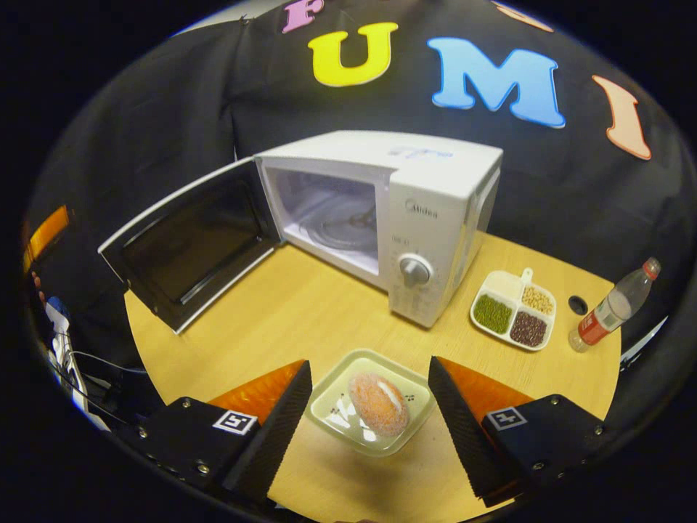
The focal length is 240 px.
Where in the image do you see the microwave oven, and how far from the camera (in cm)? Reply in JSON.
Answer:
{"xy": [381, 217], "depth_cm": 27.4}

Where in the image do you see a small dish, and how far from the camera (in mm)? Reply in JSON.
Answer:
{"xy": [338, 410], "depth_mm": 243}

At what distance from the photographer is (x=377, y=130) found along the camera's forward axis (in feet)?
1.865

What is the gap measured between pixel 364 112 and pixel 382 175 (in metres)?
0.501

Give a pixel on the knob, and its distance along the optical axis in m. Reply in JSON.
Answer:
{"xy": [414, 270], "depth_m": 0.252}

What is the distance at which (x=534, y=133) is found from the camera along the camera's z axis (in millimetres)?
338

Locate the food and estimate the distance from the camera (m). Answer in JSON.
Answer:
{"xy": [377, 403], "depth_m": 0.216}

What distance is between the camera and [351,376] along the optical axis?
28.1cm

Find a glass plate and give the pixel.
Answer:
(342,232)

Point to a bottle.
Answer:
(613, 306)

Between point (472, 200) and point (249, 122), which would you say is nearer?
point (472, 200)

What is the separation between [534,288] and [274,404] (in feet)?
1.490

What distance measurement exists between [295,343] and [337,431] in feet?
0.543

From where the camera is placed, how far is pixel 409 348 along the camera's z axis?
0.308 metres

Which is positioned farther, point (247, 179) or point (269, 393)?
point (247, 179)

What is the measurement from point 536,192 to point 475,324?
43.7cm

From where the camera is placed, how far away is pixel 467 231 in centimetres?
22.4

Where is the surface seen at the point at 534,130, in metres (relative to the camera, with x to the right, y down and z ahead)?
(0.428, -0.361, 0.331)

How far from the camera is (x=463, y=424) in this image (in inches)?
2.72

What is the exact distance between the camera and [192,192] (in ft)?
0.978

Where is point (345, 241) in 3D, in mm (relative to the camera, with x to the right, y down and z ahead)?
(-5, -45, 461)

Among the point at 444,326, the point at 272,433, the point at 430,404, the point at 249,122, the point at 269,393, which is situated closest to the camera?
the point at 272,433

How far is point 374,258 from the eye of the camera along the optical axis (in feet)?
1.347
